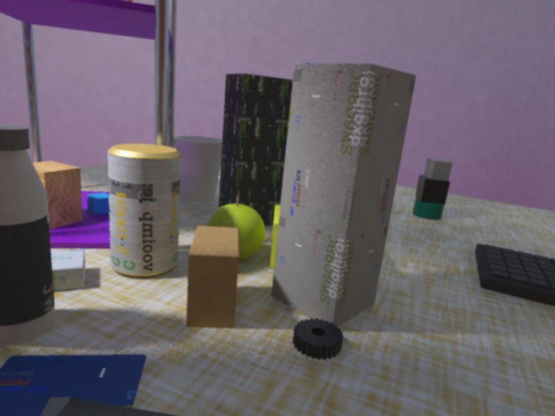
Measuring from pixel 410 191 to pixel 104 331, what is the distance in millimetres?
775

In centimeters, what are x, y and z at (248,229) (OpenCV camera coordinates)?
(-3.1, 2.2, 40.6)

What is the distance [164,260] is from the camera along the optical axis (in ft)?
1.231

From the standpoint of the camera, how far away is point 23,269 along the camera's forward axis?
10.01 inches

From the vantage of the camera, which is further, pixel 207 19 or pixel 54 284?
pixel 207 19

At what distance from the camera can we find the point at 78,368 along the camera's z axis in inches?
9.69

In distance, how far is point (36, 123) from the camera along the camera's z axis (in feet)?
1.890

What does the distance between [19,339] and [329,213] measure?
0.238m

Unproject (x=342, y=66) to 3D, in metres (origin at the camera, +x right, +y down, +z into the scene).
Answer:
(0.047, -0.102, 0.276)

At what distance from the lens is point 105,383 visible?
236mm

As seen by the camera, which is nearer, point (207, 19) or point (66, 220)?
point (66, 220)

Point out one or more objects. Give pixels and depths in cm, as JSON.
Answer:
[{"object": "box", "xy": [254, 142], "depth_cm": 51.4}, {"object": "cup", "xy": [199, 166], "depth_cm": 62.8}, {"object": "cube", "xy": [432, 190], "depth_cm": 67.3}]

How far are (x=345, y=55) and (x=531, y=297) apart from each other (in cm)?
258.5

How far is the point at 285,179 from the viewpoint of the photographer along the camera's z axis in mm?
329

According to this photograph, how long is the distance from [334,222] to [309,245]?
3.4 centimetres

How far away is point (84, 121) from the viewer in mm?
2442

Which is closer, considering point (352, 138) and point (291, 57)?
point (352, 138)

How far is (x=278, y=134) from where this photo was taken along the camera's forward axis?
527mm
